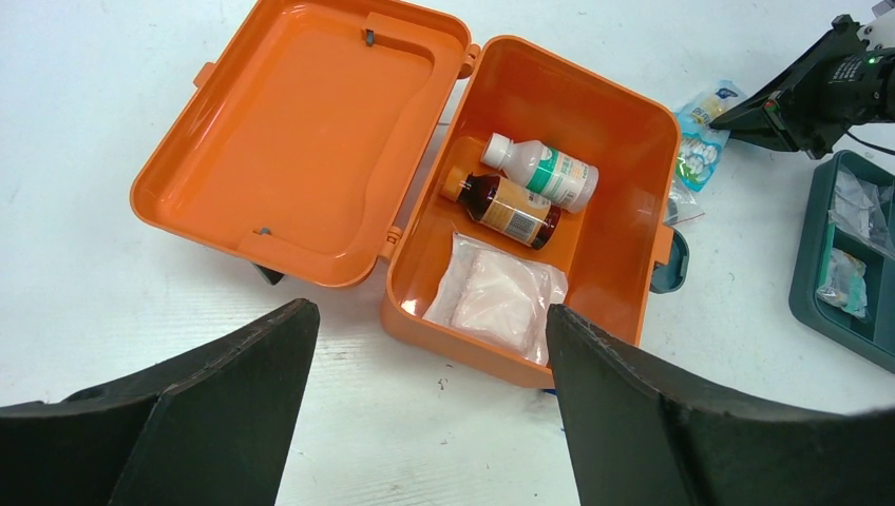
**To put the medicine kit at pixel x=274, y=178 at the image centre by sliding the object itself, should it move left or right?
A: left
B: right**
B

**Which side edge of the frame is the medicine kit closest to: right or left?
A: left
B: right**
A

